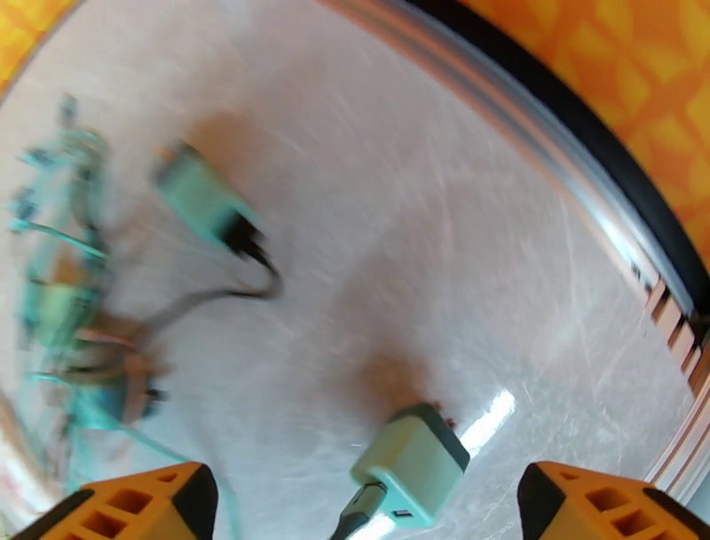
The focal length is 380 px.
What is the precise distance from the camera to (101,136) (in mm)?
192

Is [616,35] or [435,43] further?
[435,43]

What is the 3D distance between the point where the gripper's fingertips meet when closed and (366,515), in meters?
0.059

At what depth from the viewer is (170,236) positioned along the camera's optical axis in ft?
0.618

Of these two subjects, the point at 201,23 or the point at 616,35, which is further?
the point at 201,23

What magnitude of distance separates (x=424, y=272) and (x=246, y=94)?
5.79 inches

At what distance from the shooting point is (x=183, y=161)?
0.487ft

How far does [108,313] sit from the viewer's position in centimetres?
18.7

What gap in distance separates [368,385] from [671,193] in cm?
24.0

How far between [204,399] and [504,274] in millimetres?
174

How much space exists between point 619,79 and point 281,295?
9.33 inches

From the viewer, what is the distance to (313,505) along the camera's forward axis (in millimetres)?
182

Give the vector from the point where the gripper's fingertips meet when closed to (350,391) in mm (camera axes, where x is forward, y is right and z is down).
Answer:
(94, -10, 1)

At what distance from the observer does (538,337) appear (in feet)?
0.603

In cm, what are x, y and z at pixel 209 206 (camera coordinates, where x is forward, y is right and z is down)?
(15.1, -6.8, -3.7)

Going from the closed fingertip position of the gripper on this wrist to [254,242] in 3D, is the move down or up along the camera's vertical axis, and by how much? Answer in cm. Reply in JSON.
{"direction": "up", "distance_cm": 7.0}

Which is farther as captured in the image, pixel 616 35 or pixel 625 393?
pixel 625 393

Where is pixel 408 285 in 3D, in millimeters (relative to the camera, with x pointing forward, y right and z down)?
(186, 21, -3)

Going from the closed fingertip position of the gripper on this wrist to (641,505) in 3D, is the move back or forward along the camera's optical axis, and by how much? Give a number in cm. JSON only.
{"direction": "back", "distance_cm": 3.6}

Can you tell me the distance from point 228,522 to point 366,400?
4.71 inches

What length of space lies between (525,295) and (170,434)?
214 mm

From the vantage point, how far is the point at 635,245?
0.196m

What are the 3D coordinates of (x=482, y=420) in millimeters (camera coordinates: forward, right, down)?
(182, 62, 68)

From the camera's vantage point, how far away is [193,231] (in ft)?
0.617

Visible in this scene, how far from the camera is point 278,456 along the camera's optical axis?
7.21 inches
